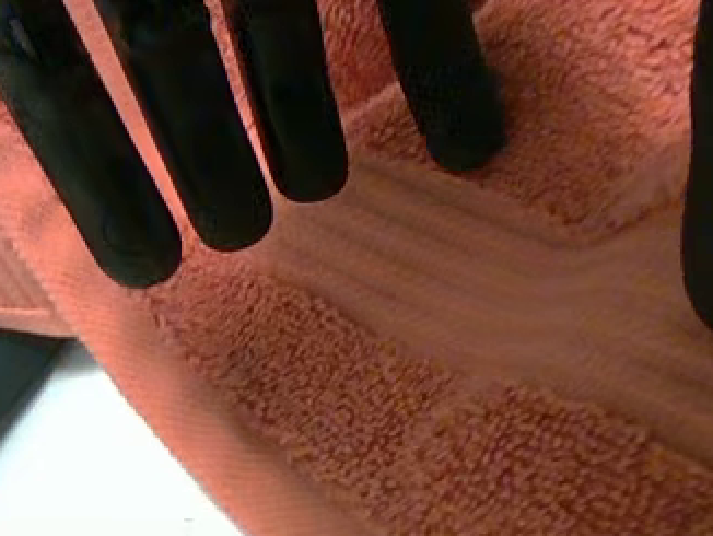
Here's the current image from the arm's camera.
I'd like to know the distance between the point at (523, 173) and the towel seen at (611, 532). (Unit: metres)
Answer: ~0.065 metres
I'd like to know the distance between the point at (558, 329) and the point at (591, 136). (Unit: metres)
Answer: ~0.035 metres
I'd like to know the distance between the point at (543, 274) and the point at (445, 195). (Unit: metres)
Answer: ~0.026 metres
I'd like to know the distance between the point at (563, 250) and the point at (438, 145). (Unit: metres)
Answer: ~0.030 metres
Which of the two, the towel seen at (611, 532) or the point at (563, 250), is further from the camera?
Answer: The point at (563, 250)
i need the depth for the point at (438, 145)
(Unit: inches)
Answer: ~6.0 inches
